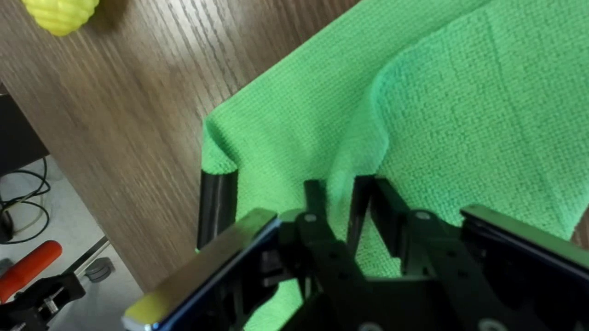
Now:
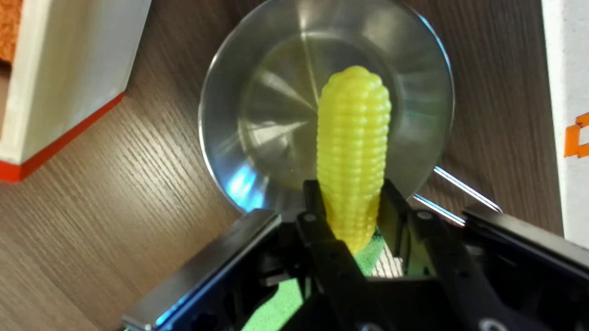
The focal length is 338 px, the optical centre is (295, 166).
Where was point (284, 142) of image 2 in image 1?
out of view
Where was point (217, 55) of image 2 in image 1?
out of view
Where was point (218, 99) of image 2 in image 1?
out of view
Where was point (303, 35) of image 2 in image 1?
out of view
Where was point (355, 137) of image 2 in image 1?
out of view
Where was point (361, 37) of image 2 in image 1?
out of view
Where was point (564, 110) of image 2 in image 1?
out of view
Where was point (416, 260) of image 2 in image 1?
on the gripper
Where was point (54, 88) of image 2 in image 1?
out of view
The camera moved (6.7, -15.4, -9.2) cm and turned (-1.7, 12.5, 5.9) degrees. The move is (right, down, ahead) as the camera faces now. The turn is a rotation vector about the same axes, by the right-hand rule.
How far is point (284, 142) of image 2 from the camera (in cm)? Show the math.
In image 1: out of view, so can't triangulate
Estimated depth ~ 20.2 cm
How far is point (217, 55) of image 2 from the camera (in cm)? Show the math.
In image 1: out of view, so can't triangulate
Estimated depth ~ 16.2 cm
